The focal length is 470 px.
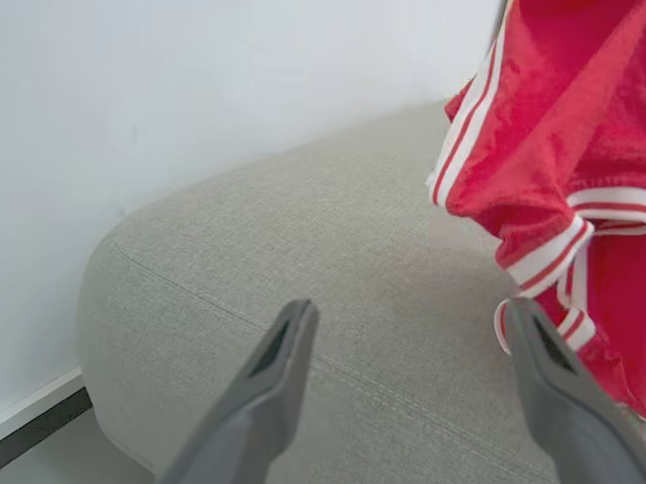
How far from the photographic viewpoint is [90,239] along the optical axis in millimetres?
589

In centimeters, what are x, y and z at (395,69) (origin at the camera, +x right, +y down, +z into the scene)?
(16.0, -37.8, 103.3)

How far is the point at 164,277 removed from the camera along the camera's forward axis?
399mm

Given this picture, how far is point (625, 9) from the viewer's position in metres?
0.196

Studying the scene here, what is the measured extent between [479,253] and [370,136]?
0.950 ft

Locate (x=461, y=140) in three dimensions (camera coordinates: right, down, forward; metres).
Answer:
(0.067, -0.050, 0.222)

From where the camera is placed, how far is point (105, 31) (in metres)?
0.518

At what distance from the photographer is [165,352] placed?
386 millimetres

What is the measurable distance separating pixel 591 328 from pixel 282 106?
64.9 centimetres

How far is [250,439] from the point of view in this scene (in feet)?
0.248

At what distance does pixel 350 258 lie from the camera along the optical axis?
0.390 meters

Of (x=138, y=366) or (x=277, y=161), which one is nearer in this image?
(x=138, y=366)

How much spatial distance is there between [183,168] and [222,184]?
0.627 ft

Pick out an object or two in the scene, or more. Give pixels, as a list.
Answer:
- sofa [323, 293]

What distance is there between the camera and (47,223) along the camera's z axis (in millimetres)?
540

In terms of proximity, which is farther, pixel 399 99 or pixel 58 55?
pixel 399 99

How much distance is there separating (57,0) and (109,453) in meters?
0.509
